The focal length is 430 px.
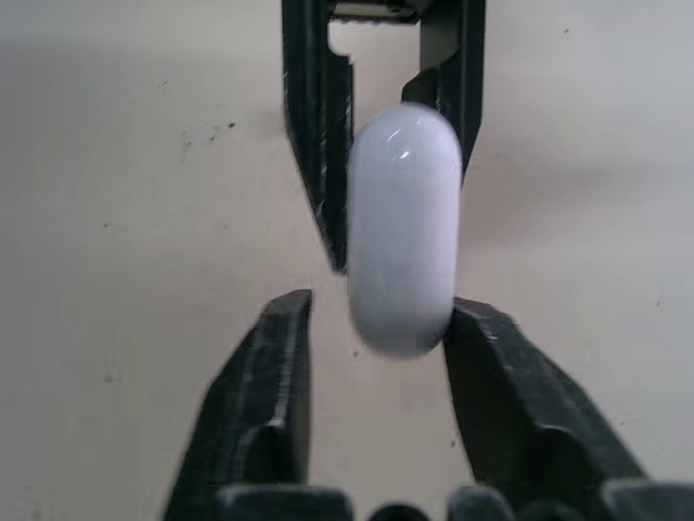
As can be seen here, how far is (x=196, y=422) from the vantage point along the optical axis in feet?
0.206

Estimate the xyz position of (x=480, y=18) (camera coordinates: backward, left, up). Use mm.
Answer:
(-97, -31, 56)

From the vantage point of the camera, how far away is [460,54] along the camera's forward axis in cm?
9.8

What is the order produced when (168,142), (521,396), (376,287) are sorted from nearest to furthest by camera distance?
(521,396)
(376,287)
(168,142)

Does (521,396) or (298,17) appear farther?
(298,17)

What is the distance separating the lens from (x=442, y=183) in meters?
0.078

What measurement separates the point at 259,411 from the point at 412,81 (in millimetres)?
94

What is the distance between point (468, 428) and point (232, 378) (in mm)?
43

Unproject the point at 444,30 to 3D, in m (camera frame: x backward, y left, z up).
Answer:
(-0.102, -0.023, 0.056)

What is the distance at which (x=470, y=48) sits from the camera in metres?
0.097

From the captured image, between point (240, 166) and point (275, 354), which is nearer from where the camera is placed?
point (275, 354)

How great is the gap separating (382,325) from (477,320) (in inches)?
0.76

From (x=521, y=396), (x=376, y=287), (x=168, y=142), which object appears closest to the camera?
(x=521, y=396)

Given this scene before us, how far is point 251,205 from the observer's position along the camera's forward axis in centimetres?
15.5

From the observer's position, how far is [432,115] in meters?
0.081

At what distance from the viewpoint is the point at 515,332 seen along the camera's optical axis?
0.245 feet

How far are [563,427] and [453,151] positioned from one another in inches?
1.96

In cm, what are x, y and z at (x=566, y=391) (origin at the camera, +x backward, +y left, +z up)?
(-6.5, -3.4, -2.0)

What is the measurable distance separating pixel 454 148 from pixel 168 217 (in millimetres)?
110

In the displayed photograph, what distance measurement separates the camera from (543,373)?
0.067 metres

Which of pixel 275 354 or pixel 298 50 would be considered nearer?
pixel 275 354

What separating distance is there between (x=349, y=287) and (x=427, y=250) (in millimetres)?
19

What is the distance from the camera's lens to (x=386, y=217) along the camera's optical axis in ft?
0.260
